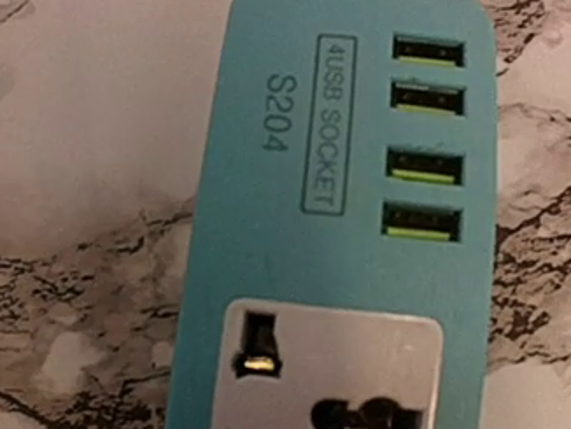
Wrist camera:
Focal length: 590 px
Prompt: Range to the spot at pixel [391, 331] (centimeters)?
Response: It's 8.8 cm away.

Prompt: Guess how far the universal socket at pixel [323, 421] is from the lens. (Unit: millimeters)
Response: Looks like 87 mm.

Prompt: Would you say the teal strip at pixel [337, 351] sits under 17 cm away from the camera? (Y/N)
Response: Y

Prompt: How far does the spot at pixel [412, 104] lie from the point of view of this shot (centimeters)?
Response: Around 10.1 cm.

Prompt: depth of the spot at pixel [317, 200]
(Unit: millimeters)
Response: It's roughly 94 mm from the lens.

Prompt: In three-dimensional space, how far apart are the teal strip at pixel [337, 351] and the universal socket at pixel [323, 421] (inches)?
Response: Just about 0.4 in.

